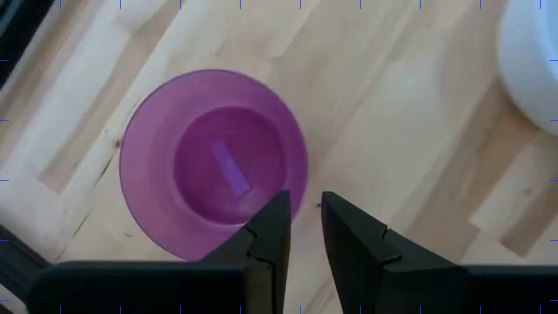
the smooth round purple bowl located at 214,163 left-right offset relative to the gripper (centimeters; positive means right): -6.3
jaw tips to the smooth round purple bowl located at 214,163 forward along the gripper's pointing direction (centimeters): 11.0
